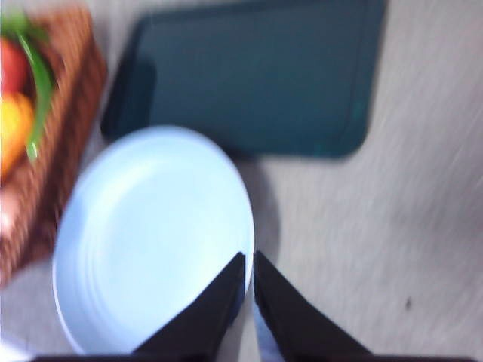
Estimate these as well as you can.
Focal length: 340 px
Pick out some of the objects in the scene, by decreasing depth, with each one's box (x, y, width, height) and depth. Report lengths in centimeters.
green chili pepper: [0, 11, 48, 30], 35.4 cm
red fruit: [0, 38, 28, 56], 34.3 cm
green chili pepper: [17, 33, 36, 128], 34.1 cm
orange fruit: [0, 93, 34, 84], 33.5 cm
brown wicker basket: [0, 6, 106, 279], 29.7 cm
dark green tray: [102, 0, 282, 156], 28.0 cm

